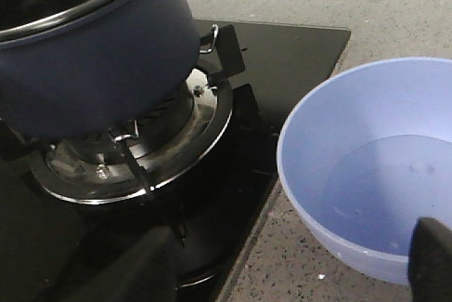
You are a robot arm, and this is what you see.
Prompt: Question for the scene: gripper goes 200 millimeters ahead in its facing direction — is the pot at (97,39) still beyond it? (yes/no)
Response: no

Prompt: How big a vertical shift, in the end effector's frame, aims the gripper at the pot at (97,39)? Roughly is fine.
Response: About 27 millimeters up.

Prompt: Please say if the pot at (97,39) is on the left or right of the tool.
Response: Going by the photo, left.

